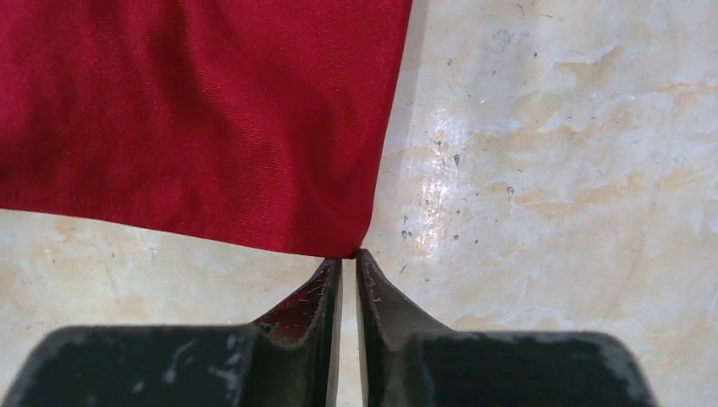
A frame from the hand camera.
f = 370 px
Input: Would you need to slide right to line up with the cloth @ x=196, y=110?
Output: nope
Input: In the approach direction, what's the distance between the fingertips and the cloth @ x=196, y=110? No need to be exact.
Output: 2 inches
